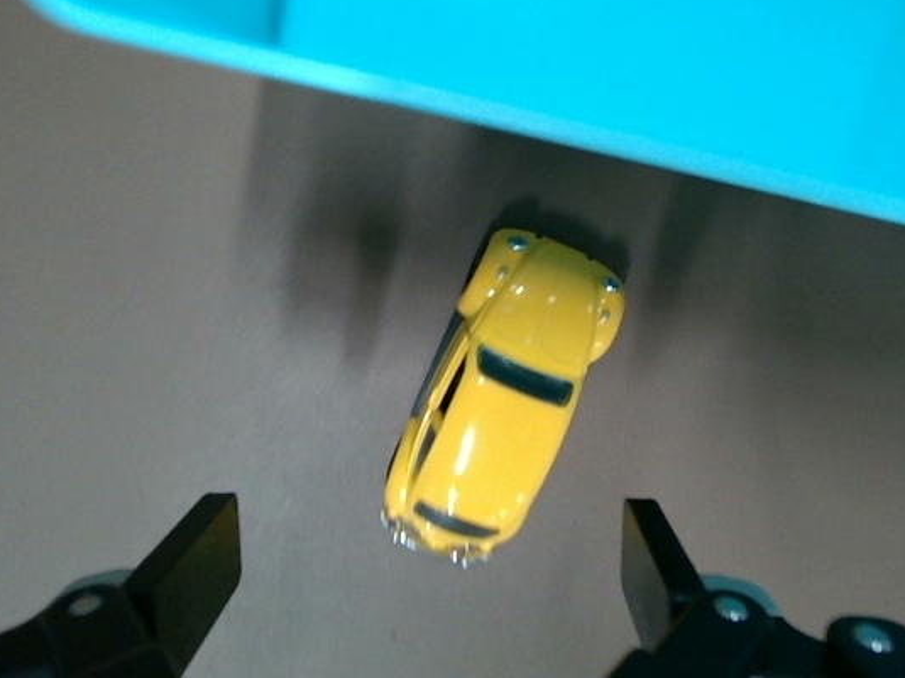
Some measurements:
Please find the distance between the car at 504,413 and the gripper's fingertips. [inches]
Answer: 1.4 in
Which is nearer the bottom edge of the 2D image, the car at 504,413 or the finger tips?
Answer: the finger tips
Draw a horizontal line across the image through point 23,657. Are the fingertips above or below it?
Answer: above
